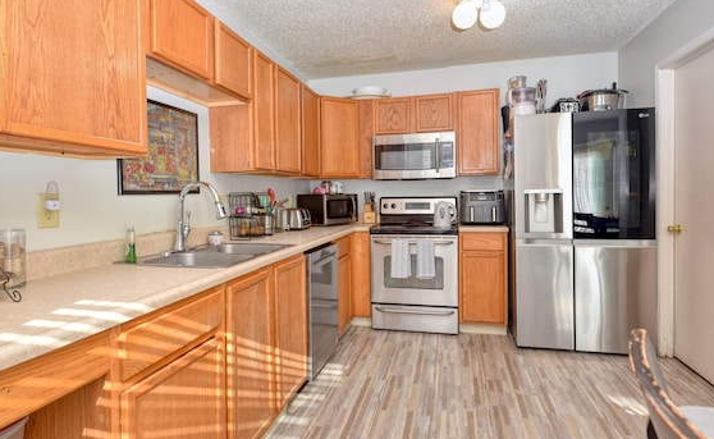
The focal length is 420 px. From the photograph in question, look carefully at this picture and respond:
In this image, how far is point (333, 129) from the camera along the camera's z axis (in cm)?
390

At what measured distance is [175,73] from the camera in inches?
72.7

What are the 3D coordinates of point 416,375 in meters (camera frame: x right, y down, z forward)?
(0.37, 0.99, 2.64)

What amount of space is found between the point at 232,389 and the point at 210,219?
135 cm

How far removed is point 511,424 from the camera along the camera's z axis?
2069mm

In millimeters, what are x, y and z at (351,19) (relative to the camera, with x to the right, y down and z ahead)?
(-45, -1386, 2934)

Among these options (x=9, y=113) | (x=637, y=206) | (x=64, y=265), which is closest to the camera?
(x=9, y=113)

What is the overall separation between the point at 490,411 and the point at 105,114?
2.19 meters

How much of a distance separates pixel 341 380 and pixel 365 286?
120 centimetres

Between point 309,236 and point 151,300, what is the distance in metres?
1.80

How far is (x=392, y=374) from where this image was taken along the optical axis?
8.75ft

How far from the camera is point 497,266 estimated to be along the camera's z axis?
3445mm

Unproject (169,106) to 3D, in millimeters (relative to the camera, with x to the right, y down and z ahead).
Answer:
(-994, -595, 2184)

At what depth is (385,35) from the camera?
128 inches

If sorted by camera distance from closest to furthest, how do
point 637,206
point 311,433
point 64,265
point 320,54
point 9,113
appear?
1. point 9,113
2. point 64,265
3. point 311,433
4. point 637,206
5. point 320,54

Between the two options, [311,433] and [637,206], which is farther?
[637,206]

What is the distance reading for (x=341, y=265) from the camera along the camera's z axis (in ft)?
10.9

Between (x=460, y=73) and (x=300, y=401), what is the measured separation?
327 centimetres

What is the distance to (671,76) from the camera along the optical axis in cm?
294

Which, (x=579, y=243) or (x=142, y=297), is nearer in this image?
(x=142, y=297)

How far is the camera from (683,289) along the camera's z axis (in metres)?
2.85

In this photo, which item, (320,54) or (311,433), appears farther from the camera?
(320,54)

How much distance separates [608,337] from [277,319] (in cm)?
244
